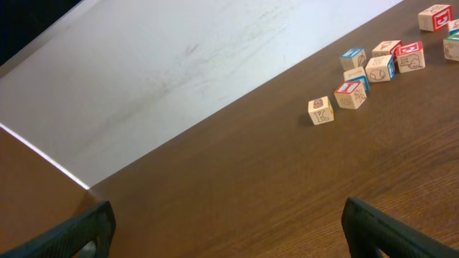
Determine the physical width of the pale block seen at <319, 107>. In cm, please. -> 3.3cm.
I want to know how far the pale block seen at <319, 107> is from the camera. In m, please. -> 0.356m.
